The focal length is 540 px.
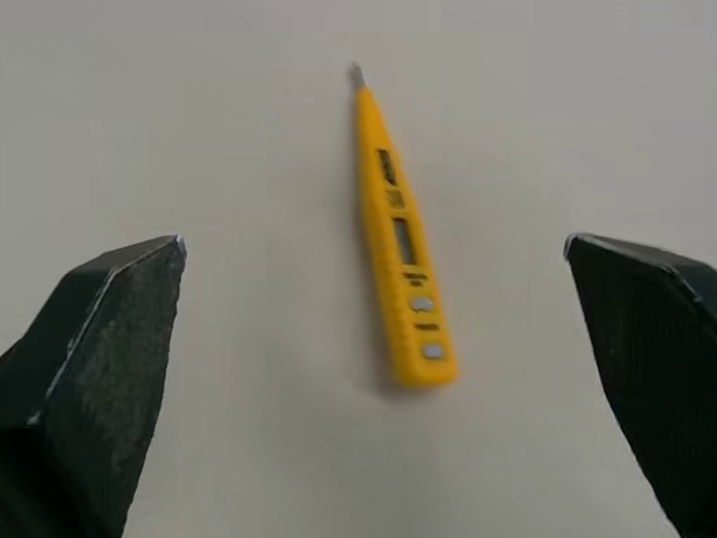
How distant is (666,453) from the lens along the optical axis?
72 mm

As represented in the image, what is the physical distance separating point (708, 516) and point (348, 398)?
92 mm

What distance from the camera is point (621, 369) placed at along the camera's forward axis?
81mm

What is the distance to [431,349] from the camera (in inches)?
5.86

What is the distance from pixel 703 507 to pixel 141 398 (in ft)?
0.25

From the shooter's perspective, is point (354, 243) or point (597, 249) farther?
point (354, 243)

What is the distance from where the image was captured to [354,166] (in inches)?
7.47

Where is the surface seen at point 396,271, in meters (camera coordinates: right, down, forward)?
(0.011, 0.001, 0.162)

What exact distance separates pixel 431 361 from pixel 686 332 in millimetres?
84

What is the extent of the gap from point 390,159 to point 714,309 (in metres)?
0.13

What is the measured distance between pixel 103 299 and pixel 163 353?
0.074 feet

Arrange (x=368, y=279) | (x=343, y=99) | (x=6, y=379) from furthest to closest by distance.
(x=343, y=99) → (x=368, y=279) → (x=6, y=379)

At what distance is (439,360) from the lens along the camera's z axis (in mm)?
147

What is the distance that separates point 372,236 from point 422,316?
0.03 meters

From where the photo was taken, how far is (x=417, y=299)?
0.513ft

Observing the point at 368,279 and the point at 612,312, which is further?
the point at 368,279

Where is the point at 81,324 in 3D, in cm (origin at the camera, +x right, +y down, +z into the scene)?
(-3.2, 0.6, 6.2)

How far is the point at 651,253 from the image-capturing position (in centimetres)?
7.9

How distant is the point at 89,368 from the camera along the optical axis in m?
0.06

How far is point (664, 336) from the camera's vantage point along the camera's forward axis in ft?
0.23

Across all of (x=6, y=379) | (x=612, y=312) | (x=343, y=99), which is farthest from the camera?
(x=343, y=99)

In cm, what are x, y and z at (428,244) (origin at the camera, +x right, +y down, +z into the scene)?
(2.2, -0.8, 17.2)
